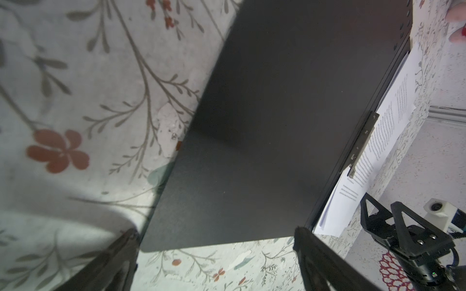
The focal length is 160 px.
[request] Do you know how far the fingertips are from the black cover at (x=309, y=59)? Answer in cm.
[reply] 13.5
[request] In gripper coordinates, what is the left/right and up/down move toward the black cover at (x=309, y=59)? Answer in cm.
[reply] 7.1 right; 8.7 up
